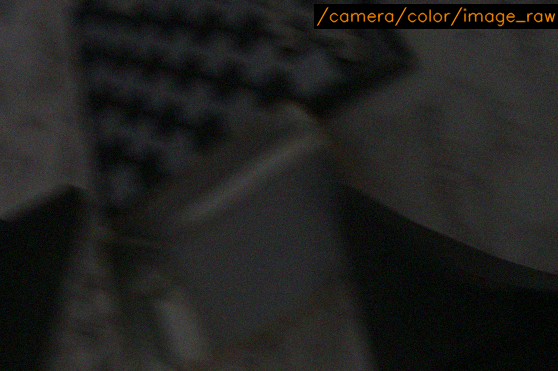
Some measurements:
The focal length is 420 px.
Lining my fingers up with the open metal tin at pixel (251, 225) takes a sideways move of 24 mm right.
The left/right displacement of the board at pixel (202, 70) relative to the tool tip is 14 mm left.
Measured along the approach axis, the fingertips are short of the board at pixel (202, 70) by 200 mm.
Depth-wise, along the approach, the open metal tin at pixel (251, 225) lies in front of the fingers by 72 mm.
